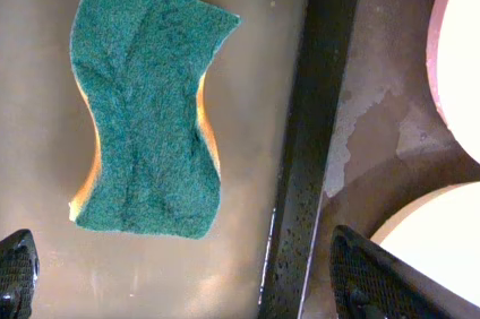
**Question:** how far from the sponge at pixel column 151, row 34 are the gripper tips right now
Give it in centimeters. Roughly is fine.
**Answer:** Approximately 10 centimeters.

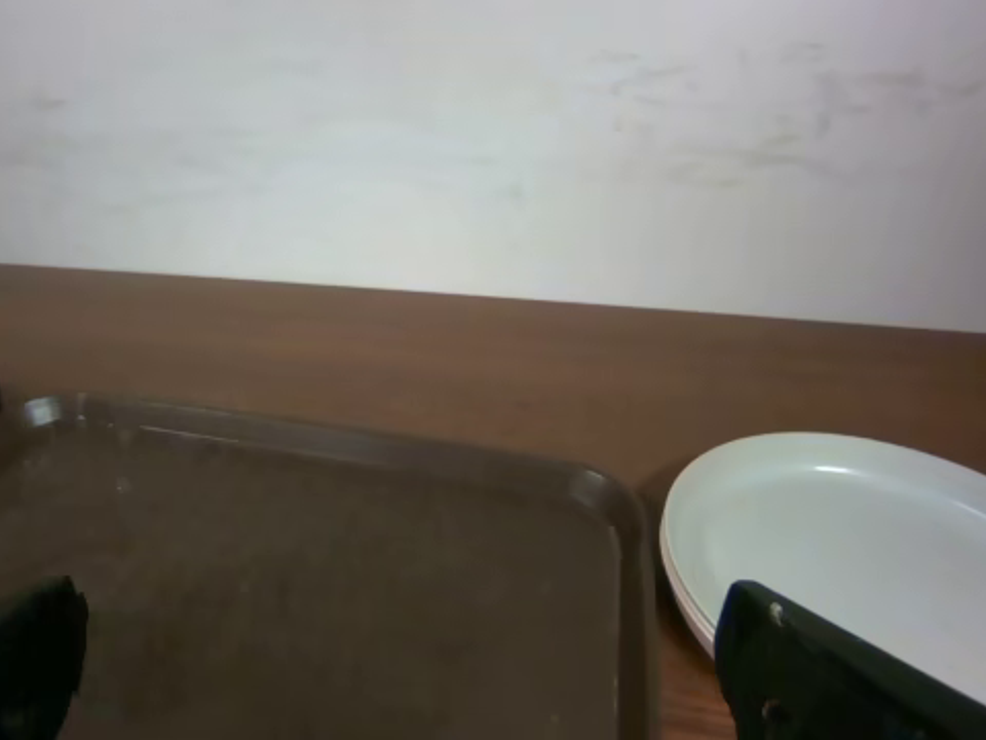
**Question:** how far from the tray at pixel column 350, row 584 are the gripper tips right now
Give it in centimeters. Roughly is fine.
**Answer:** Approximately 24 centimeters.

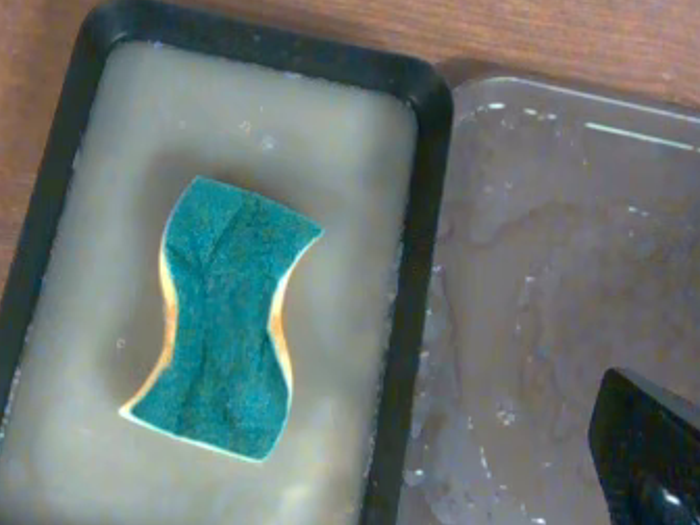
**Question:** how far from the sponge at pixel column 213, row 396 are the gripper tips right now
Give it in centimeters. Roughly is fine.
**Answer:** Approximately 20 centimeters.

